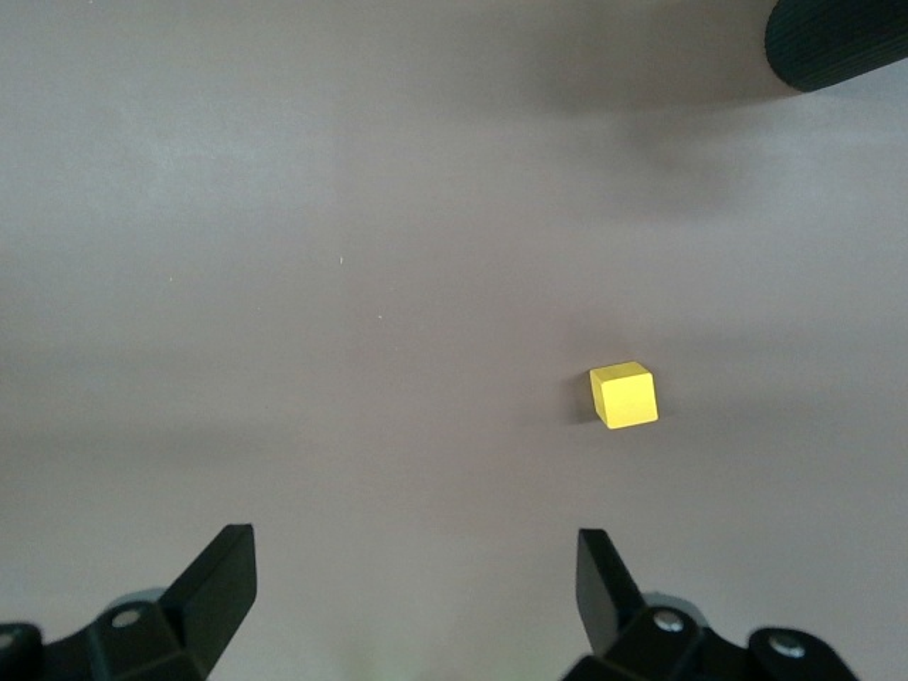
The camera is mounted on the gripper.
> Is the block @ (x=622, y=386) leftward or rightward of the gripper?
Right.
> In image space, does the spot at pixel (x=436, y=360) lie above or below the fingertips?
Above.
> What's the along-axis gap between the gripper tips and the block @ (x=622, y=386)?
360 mm.
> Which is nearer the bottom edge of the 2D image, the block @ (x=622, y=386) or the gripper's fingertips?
The gripper's fingertips.
